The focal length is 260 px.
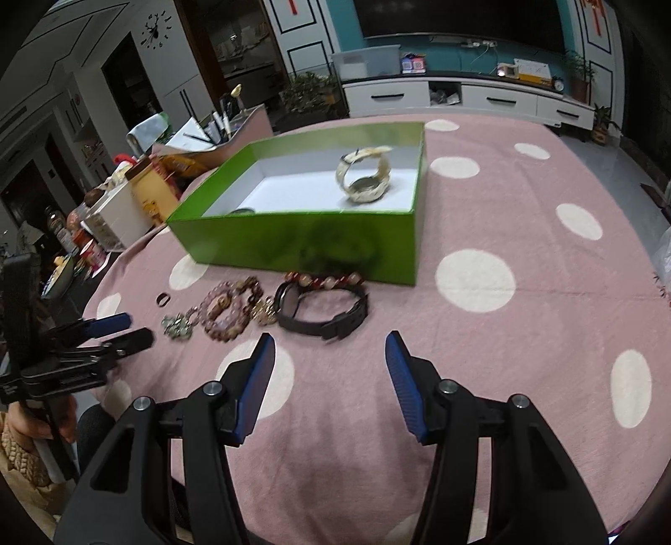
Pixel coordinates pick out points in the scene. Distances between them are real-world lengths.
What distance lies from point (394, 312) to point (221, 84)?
3.00 m

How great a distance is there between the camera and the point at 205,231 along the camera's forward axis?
240 millimetres

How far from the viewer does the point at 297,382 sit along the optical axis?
17.6 centimetres

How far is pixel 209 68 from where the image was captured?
1805 mm

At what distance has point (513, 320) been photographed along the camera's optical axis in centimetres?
16.0

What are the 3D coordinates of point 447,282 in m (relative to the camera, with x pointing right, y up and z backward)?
(0.096, -0.008, -0.200)

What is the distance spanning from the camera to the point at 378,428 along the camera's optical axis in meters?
0.14

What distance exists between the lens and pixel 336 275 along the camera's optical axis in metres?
0.23

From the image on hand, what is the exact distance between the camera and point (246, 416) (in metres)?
0.07

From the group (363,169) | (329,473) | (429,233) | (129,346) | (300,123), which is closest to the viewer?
(329,473)

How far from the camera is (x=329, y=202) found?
0.32m

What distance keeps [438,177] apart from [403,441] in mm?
304

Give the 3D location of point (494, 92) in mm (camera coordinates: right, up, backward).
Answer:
(1107, 1231, -1168)

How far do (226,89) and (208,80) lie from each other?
0.889ft

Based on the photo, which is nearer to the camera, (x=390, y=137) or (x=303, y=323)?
(x=303, y=323)

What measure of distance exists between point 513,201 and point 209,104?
288.9 cm

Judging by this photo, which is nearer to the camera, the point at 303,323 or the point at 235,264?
the point at 303,323
